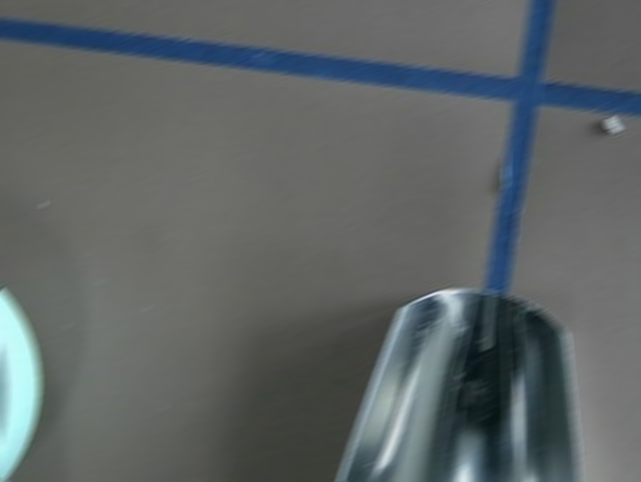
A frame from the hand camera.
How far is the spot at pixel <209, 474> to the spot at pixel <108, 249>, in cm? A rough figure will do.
About 11 cm, straight-line.
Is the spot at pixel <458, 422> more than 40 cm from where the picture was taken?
No.
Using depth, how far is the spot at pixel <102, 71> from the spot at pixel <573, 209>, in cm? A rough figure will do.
It comes to 23 cm.
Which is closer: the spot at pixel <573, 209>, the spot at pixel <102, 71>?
Closer: the spot at pixel <573, 209>
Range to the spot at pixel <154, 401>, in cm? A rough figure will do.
I'd say 37 cm.
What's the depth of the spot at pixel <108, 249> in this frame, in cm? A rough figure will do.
It's about 38 cm away.
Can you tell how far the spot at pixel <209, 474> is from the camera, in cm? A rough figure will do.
Maybe 36 cm.
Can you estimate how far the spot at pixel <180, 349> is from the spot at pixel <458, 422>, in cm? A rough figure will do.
My estimate is 13 cm.
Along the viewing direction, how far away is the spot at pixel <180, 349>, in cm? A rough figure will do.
Close to 37 cm.
